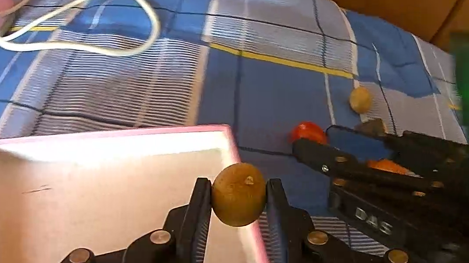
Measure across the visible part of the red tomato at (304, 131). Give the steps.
Actual size ≈ 2.8 cm
Endpoints: (292, 131), (325, 133)
Apparent size = √((325 − 292)² + (133 − 131)²) = 33 px
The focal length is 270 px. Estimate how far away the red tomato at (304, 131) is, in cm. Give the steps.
Distance = focal length × actual size ÷ apparent size = 270 × 2.8 ÷ 33 = 22.9 cm
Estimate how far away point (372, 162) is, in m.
0.18
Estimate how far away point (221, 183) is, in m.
0.11
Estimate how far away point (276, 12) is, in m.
0.32
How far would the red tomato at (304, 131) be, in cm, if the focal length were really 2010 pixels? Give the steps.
Distance = focal length × actual size ÷ apparent size = 2010 × 2.8 ÷ 33 = 170.5 cm
